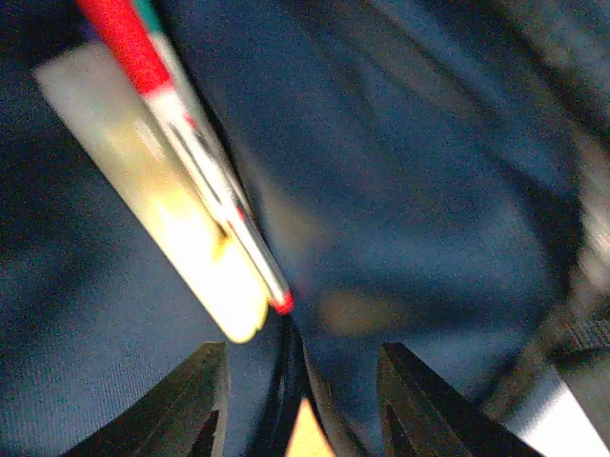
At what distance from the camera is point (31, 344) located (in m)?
0.09

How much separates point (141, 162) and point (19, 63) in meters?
0.04

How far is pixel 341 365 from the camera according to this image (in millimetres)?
140

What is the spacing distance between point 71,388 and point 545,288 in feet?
0.40

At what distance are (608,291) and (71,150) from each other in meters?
0.13

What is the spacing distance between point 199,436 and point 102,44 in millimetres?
97

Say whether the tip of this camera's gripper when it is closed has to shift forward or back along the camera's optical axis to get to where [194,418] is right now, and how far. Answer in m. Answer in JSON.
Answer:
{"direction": "back", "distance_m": 0.021}

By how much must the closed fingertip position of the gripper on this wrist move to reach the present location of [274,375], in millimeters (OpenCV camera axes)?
(-14, 36, 86)

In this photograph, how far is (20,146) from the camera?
0.299 ft

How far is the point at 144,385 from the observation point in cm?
11.8

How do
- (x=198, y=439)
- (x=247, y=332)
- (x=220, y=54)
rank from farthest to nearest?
(x=247, y=332) → (x=220, y=54) → (x=198, y=439)

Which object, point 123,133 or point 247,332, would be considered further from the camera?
point 247,332

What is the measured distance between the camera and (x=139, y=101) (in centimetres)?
10.4

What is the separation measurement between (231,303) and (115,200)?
0.06 meters

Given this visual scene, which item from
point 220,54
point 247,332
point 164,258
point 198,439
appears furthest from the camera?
point 247,332

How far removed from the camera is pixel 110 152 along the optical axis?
10.6 cm

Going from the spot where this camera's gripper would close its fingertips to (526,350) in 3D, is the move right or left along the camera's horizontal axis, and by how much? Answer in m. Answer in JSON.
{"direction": "right", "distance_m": 0.054}

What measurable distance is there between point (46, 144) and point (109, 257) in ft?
0.12

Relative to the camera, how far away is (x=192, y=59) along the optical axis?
0.358 feet

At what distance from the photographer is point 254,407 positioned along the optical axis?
0.17 metres

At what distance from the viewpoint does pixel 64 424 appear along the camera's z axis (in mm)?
96

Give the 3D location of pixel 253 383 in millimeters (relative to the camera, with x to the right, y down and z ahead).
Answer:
(-22, 69, 168)

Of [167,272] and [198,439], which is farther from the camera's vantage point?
[167,272]

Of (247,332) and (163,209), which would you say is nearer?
(163,209)

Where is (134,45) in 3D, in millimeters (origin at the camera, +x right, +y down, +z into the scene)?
(-43, -48, 95)

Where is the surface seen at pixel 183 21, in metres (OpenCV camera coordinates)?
(-0.033, -0.058, 0.103)

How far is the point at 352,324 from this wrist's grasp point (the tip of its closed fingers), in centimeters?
3.9
